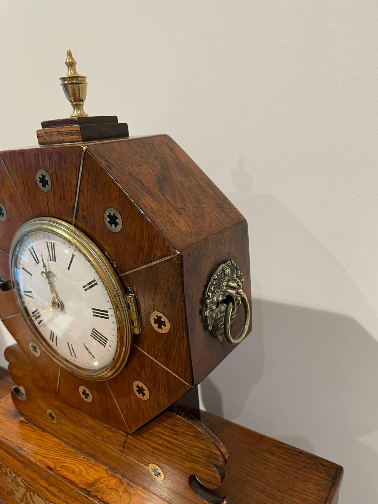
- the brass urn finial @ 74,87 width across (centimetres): 2.2
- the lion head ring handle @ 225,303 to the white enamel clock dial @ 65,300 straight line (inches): 5.9
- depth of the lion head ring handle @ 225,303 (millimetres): 440
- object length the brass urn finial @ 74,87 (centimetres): 6.1
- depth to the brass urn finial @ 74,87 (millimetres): 442
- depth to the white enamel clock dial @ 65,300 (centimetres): 46.5
